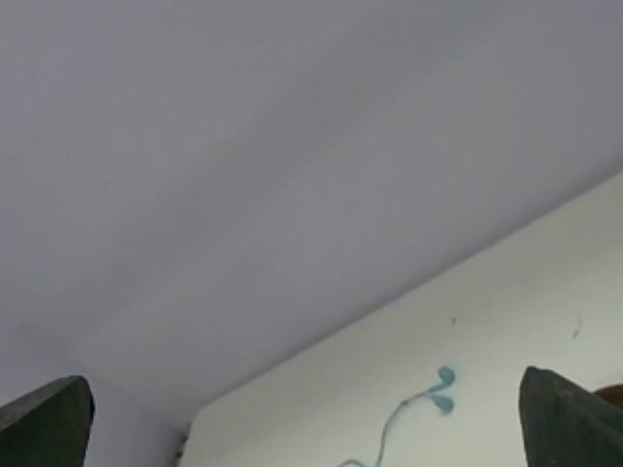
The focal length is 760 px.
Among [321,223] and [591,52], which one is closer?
[591,52]

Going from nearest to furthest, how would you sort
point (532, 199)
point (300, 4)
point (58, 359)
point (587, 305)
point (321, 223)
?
point (587, 305), point (300, 4), point (532, 199), point (321, 223), point (58, 359)

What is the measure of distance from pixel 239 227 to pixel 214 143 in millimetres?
116

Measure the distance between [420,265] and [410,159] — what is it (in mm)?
148

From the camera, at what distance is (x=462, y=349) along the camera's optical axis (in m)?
0.769

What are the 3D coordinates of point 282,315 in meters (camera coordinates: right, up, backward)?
(-0.037, -0.109, -0.994)

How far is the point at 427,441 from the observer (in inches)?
28.07

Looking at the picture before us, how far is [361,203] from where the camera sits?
0.860 meters

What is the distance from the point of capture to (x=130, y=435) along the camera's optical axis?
1.136 meters

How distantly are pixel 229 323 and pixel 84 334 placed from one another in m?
0.229

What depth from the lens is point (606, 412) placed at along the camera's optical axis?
0.371ft

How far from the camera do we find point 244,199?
0.885 meters

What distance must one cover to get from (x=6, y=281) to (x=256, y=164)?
1.416 ft

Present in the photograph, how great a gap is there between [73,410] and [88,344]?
1.011 m

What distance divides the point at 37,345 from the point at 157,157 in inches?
16.19

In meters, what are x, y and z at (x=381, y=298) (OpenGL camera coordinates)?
(0.089, -0.082, -0.943)

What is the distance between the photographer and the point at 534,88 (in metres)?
0.741

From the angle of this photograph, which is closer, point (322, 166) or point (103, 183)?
point (322, 166)

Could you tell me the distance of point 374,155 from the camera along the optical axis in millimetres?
818

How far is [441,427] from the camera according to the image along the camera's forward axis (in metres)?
0.711

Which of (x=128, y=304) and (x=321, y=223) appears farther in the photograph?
(x=128, y=304)

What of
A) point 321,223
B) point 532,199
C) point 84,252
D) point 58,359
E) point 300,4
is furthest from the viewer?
point 58,359

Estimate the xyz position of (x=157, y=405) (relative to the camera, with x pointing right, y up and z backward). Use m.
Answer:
(-0.240, -0.268, -1.164)
